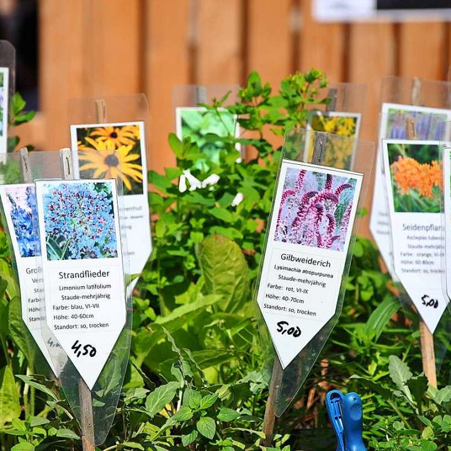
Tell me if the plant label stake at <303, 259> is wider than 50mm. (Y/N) Y
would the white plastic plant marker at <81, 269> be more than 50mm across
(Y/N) Y
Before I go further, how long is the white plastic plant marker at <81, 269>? around 191mm
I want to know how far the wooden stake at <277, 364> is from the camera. around 1035mm
